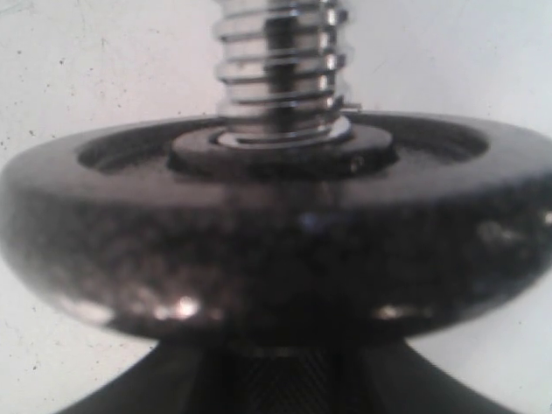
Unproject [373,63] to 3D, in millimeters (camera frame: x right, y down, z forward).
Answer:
(34, -50, 150)

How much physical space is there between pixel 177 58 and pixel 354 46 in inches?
2.39

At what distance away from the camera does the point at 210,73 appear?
0.434 ft

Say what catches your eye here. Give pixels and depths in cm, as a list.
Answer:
- dumbbell bar [280,59]: 10.0 cm

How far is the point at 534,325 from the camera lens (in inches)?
7.90

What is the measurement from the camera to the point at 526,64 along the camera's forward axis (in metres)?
0.165

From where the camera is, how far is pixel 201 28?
130 millimetres

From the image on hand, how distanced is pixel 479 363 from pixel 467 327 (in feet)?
0.063

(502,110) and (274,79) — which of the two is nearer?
(274,79)

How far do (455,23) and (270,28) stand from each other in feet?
0.293

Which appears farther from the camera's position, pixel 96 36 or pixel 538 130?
pixel 538 130

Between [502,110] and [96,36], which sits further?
[502,110]

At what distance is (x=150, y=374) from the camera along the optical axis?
6.8 centimetres

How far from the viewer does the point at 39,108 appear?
123 millimetres

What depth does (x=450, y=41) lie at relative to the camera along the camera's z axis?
0.155 meters

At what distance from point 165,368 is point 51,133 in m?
0.087

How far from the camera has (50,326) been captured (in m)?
0.135

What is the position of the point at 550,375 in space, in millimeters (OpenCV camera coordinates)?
(128, 78, 206)
